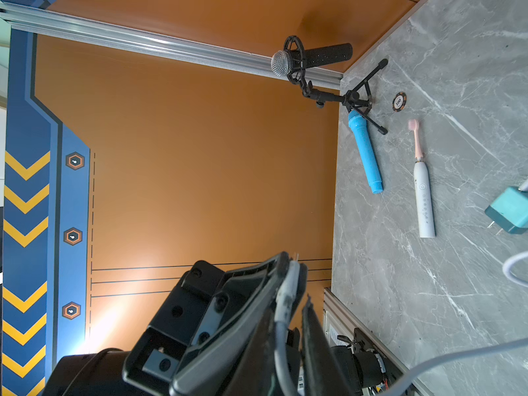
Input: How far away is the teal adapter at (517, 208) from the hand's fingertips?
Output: 342 mm
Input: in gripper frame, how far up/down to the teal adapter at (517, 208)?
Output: 53 mm down
